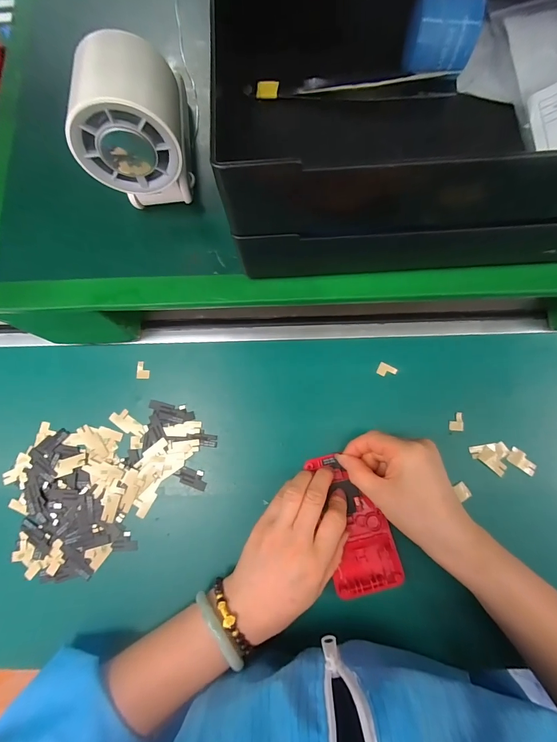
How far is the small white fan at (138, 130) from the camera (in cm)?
22.2
